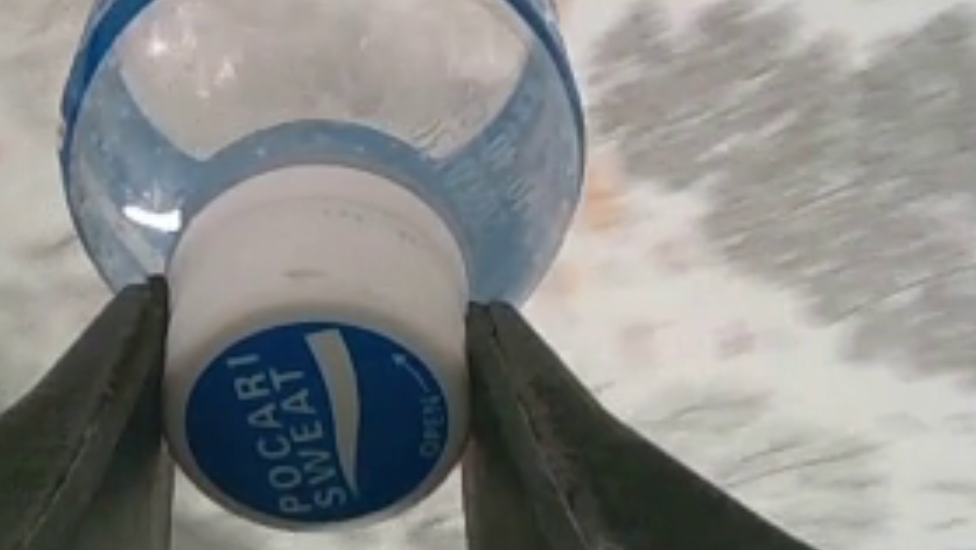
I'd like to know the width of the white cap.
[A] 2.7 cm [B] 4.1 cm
A
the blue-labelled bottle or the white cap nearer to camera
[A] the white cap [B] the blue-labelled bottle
A
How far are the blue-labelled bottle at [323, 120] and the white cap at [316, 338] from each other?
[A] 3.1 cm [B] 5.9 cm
A
